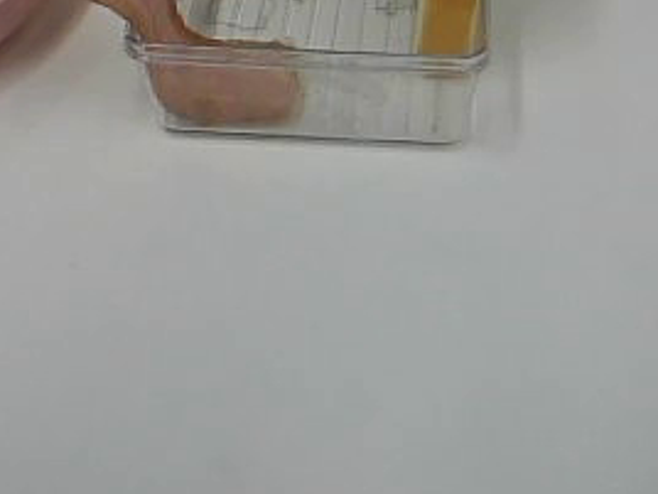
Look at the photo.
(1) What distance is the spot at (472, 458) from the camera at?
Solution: 386 mm
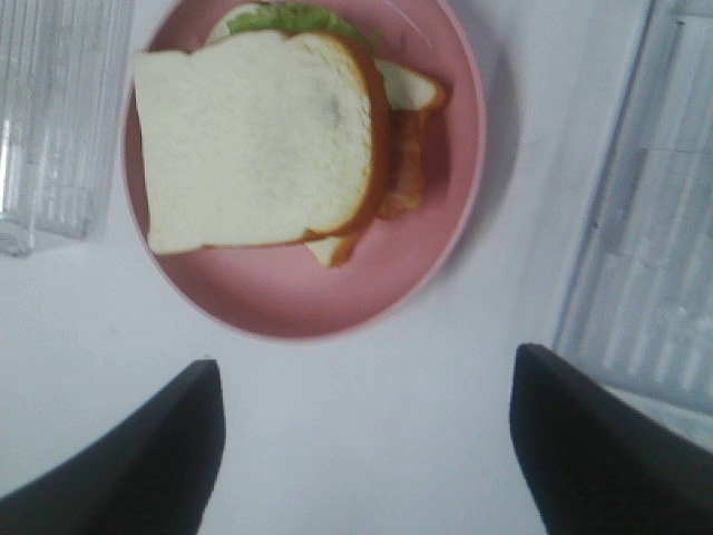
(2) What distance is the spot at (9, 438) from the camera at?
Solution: 408 mm
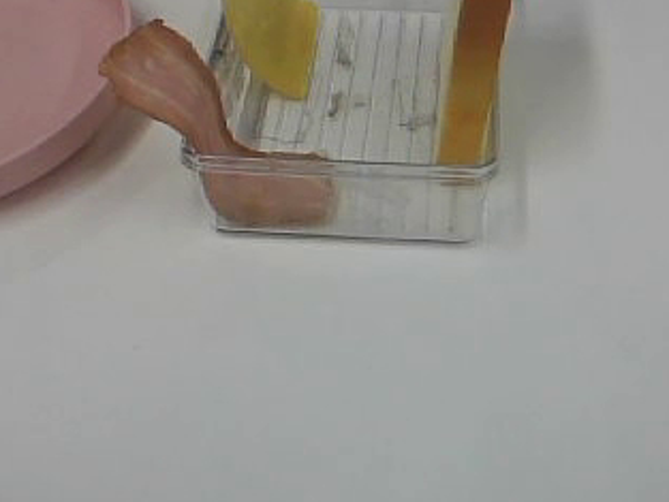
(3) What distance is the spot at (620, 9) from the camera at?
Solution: 583 mm
